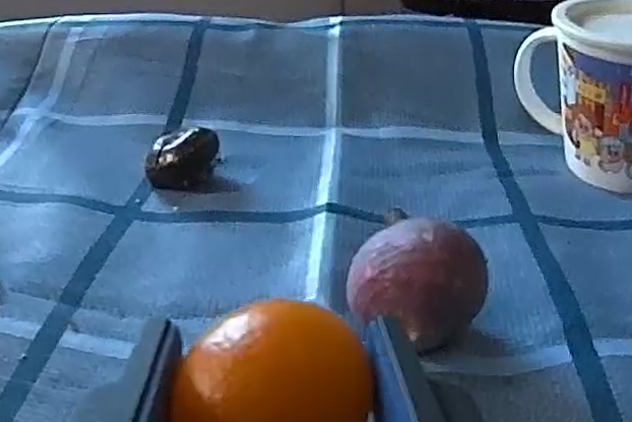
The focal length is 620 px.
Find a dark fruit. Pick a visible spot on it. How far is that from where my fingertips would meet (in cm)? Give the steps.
Where the fingertips would meet: at (272, 347), depth: about 12.9 cm
Dark fruit: at (419, 270), depth: about 20.0 cm
Forward = object depth - fingertip depth = 20.0 - 12.9 = 7.1 cm
Right of the fingertips: about 4.9 cm
Down from the fingertips: about -0.5 cm
Straight-line distance = sqrt(forward^2 + right^2 + down^2) = sqrt(7.1^2 + 4.9^2 + (-0.5)^2) = 8.6 cm
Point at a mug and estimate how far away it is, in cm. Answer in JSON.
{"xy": [628, 55], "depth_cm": 27.9}
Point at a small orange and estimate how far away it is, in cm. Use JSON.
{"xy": [272, 390], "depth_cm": 9.9}
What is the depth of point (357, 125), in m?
0.404
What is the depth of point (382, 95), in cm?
41.4
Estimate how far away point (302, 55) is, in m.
0.440
